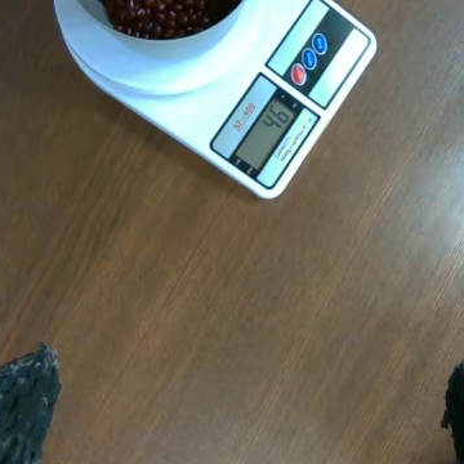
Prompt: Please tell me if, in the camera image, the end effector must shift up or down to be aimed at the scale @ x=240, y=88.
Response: up

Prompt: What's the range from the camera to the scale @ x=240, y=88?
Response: 30.4 centimetres

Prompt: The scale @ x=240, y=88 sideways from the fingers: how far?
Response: left by 1.4 centimetres

